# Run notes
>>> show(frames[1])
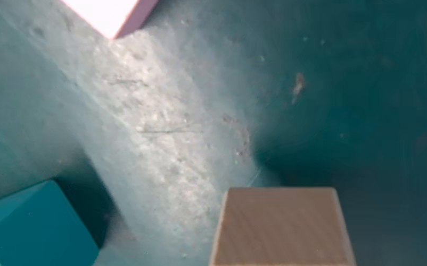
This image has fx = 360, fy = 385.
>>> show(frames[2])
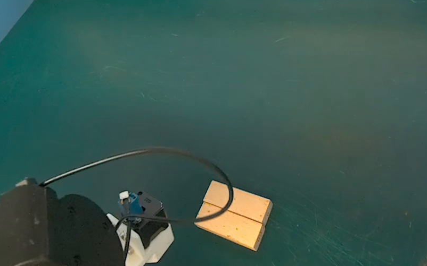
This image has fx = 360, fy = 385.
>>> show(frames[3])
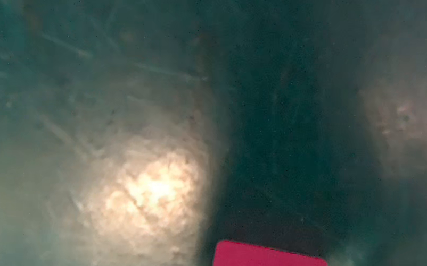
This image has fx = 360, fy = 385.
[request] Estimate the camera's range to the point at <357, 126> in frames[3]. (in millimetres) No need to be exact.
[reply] 79 millimetres
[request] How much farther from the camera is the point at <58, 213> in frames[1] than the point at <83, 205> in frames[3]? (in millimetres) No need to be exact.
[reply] 21 millimetres
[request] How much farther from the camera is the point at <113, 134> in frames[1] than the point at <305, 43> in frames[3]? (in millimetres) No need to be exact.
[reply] 41 millimetres
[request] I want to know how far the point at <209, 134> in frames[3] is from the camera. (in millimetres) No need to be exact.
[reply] 86 millimetres
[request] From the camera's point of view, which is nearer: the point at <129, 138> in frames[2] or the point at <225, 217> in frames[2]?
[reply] the point at <225, 217> in frames[2]
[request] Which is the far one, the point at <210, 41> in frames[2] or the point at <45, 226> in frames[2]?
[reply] the point at <210, 41> in frames[2]
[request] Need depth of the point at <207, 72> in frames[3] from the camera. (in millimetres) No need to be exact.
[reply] 80 millimetres
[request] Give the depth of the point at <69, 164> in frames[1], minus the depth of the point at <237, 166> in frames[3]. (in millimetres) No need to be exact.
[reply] 34 millimetres
